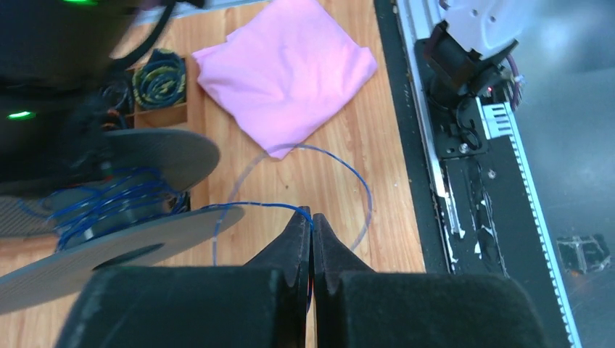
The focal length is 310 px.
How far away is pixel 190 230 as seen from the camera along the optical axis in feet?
0.826

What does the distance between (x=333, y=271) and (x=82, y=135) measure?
158mm

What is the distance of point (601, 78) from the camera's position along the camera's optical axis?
453 mm

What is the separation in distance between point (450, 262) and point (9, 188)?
43.6cm

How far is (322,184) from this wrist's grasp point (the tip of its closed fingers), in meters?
0.311

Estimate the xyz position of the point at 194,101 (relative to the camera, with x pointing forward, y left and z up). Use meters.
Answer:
(0.478, 0.182, 0.117)

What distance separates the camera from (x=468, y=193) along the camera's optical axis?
0.433 m

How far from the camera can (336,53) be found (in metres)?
0.489

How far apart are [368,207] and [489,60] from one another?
230 millimetres

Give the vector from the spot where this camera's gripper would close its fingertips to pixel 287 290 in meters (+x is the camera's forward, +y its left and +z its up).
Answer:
(-0.106, 0.003, 0.003)

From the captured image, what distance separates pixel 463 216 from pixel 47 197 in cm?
44.7

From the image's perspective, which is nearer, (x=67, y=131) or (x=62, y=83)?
(x=62, y=83)

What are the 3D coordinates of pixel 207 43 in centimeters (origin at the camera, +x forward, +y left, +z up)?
(54.8, 18.5, 23.6)

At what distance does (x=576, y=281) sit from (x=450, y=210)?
0.563ft

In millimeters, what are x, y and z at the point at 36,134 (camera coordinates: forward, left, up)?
(124, 111, 17)

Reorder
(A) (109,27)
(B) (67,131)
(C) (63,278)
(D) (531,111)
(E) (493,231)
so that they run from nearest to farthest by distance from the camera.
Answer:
(A) (109,27), (B) (67,131), (C) (63,278), (E) (493,231), (D) (531,111)

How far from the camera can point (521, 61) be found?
47.4 cm

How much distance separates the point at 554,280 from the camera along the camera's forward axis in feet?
1.285

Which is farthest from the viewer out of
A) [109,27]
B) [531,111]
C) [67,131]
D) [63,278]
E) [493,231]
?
[531,111]

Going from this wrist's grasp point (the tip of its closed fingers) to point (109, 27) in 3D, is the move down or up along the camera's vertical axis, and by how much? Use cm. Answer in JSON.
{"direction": "up", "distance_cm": 6.4}

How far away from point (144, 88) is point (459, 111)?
0.475 m

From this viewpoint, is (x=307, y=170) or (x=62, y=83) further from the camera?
(x=307, y=170)

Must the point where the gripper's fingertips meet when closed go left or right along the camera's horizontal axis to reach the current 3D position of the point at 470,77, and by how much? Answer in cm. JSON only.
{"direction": "right", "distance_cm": 17.3}

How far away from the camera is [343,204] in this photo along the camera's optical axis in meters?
0.449

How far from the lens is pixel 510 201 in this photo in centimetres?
42.1

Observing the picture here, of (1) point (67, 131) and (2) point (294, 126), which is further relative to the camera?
(2) point (294, 126)

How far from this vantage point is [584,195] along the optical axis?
0.414 meters
